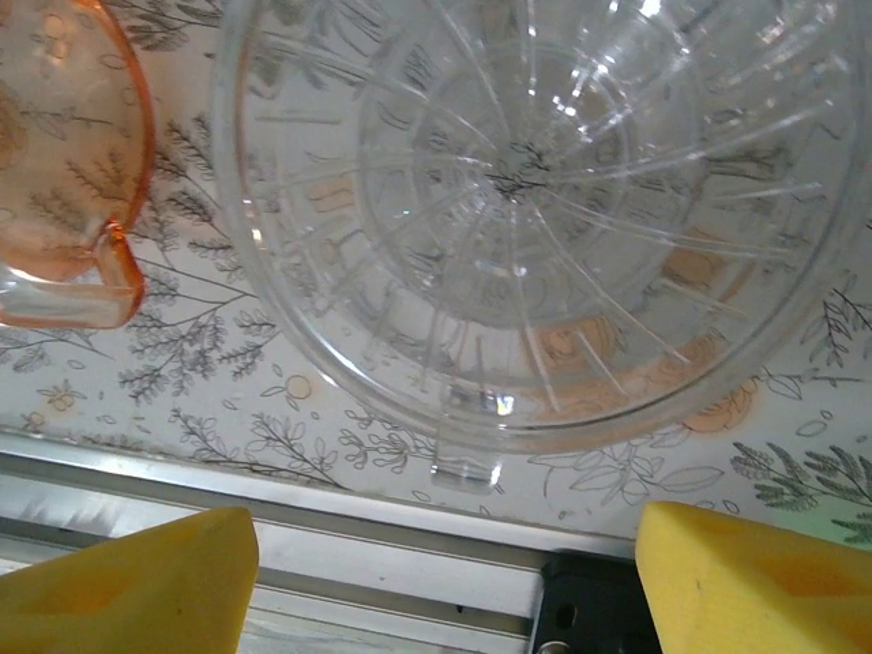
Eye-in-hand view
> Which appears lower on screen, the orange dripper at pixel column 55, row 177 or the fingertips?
The fingertips.
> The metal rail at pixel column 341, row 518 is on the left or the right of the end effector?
Left.
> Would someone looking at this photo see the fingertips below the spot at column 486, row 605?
No.
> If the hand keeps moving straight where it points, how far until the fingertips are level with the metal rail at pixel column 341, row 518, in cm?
8.0cm.
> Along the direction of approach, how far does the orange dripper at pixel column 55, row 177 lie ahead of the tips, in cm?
11.8cm.
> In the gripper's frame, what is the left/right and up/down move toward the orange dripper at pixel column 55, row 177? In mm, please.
Left 133mm / up 41mm.
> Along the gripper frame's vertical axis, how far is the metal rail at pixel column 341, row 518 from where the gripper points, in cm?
Down 7.7cm.
